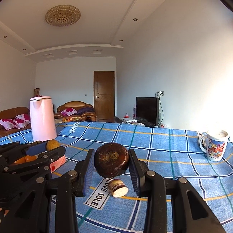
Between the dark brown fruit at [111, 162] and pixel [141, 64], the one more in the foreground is the dark brown fruit at [111, 162].
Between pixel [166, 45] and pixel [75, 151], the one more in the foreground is pixel [75, 151].
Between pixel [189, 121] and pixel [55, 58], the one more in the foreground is pixel [189, 121].
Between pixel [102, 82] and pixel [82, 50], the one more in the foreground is pixel [82, 50].
